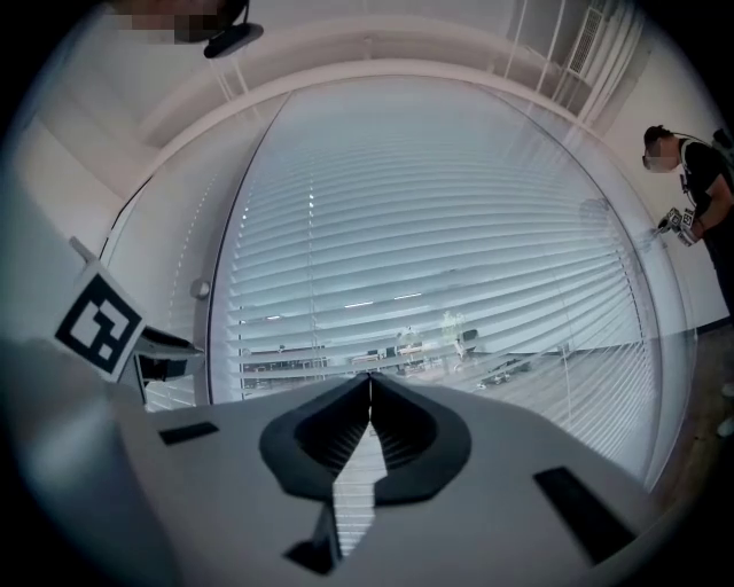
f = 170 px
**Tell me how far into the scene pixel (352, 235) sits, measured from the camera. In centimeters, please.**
about 26.3 centimeters

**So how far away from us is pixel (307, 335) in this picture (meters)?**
about 0.221 meters

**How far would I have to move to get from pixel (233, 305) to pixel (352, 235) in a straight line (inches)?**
about 8.8 inches

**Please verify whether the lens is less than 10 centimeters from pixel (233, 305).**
nope

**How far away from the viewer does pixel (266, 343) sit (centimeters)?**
about 22.0 centimeters

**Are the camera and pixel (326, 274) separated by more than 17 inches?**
nope

